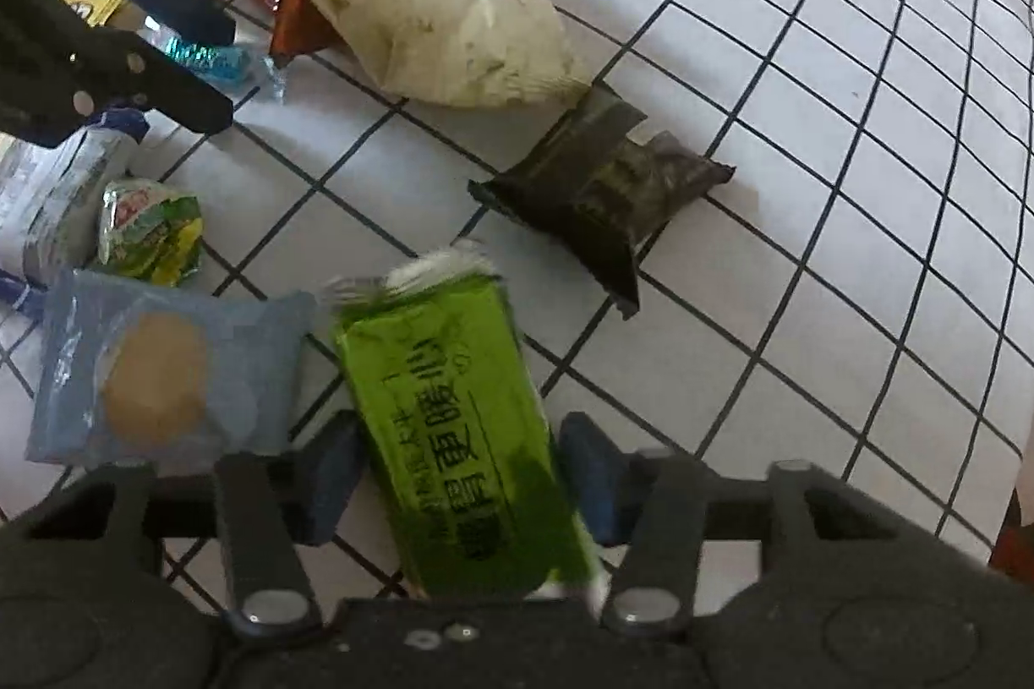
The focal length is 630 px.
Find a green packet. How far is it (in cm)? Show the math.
Location: (427, 342)
Endpoints: (375, 462), (541, 408)
Size in pixels = √((541 − 375)² + (462 − 408)²) = 175 px
Real size ≈ 3.7 cm
Distance from the camera = focal length × real size / size in pixels = 630 × 3.7 / 175 = 13.3 cm
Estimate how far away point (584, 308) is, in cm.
18.2
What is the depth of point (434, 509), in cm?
12.8
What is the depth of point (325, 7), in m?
0.179
